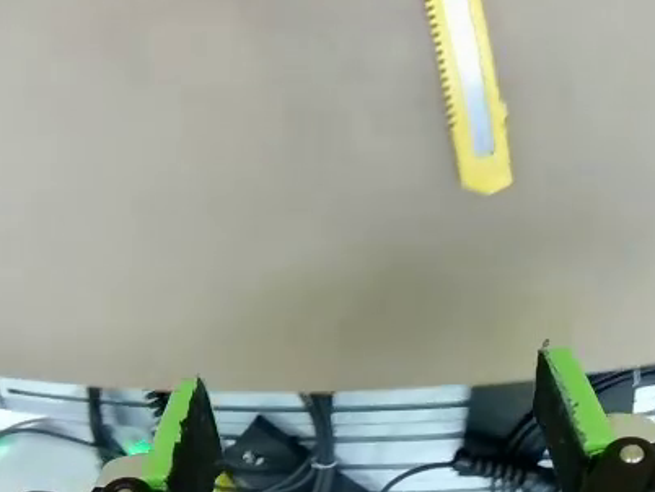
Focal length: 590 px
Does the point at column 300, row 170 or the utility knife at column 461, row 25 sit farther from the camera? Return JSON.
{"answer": "point at column 300, row 170"}
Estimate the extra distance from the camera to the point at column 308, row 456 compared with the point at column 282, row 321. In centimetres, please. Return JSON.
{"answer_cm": 16.9}
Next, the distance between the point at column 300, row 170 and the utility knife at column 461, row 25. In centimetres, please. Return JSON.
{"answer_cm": 9.9}
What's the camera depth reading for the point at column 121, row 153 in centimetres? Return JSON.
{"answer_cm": 28.9}
